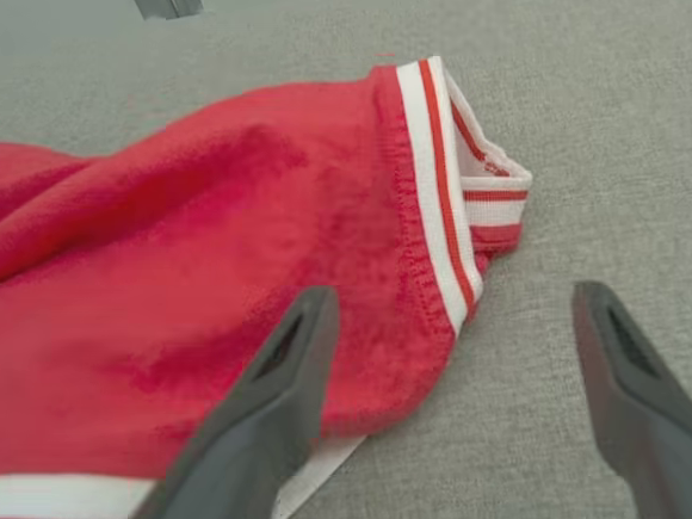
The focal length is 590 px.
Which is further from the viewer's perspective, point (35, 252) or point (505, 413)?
point (35, 252)

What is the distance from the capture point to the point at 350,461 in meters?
0.171

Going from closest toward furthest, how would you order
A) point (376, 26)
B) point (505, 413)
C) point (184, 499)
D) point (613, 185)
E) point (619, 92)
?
point (184, 499), point (505, 413), point (613, 185), point (619, 92), point (376, 26)

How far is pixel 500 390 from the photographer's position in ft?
0.566

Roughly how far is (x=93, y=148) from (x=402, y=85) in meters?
0.180

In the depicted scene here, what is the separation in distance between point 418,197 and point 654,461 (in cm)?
11.2

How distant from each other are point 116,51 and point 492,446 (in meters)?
0.334

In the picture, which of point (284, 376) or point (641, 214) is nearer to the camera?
point (284, 376)

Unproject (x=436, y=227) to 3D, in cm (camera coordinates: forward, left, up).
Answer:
(17.1, -2.6, 0.9)

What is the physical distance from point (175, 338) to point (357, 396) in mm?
49

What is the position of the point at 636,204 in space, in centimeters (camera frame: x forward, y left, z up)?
(20.3, -10.6, 2.0)

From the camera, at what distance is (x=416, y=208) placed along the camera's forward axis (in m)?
0.170

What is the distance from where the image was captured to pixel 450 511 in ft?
0.513

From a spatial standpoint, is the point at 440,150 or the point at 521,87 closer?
the point at 440,150

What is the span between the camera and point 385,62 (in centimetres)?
29.7

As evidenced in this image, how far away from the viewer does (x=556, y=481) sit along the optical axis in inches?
6.05

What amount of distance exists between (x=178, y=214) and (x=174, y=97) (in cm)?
15.4

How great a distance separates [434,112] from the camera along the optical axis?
0.179 metres

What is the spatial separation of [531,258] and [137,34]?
31.1cm

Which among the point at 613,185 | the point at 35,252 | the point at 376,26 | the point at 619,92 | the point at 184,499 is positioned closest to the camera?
the point at 184,499

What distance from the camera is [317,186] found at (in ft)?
0.547

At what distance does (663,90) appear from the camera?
241 millimetres

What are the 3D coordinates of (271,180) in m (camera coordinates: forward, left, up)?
(0.173, 0.021, 0.023)
